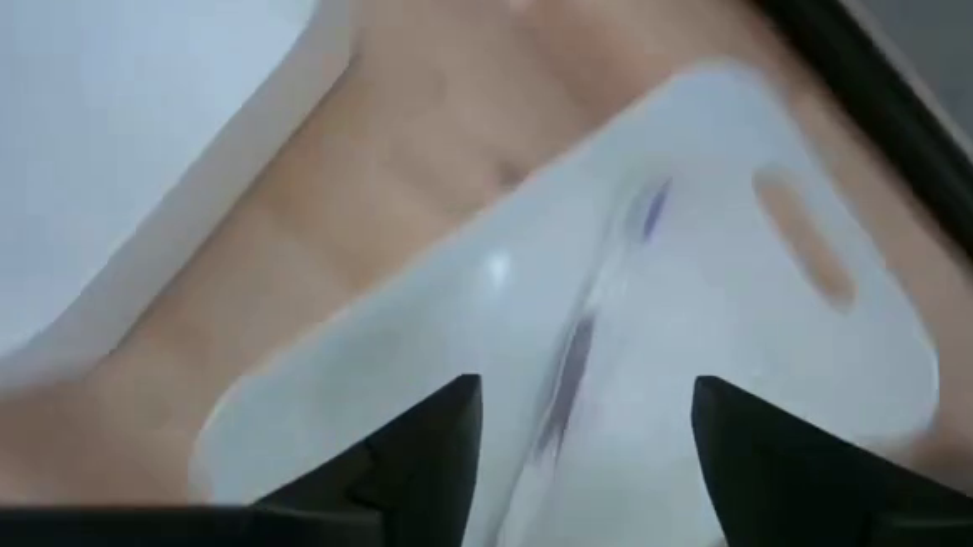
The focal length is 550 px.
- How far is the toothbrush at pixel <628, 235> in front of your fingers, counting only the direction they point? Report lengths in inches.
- The remaining forward travel before the fingers are even with the toothbrush at pixel <628, 235> is 5.3 inches.
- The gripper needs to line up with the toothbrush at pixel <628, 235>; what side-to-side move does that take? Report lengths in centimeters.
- For the fingers to line up with the toothbrush at pixel <628, 235>, the hand should shift 2.9 centimeters to the right.
